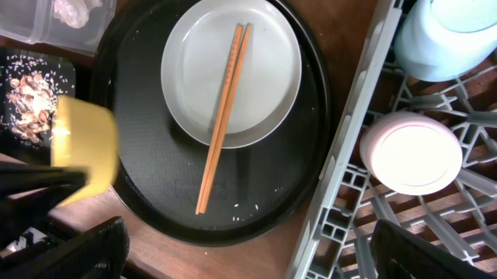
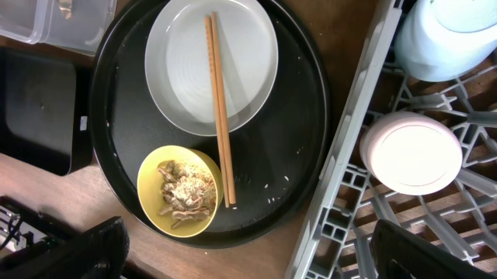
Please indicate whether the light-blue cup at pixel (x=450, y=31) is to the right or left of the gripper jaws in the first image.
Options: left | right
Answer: right
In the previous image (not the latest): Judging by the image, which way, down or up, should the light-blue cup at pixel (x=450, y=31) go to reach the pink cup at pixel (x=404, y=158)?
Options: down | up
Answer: down
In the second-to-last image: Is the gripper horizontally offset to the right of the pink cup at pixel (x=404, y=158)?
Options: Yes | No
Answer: No
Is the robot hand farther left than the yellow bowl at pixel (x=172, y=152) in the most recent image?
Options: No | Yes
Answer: No
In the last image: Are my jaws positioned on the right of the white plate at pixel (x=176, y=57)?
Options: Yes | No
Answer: Yes
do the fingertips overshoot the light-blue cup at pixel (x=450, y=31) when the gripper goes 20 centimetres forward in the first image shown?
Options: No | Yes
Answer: Yes
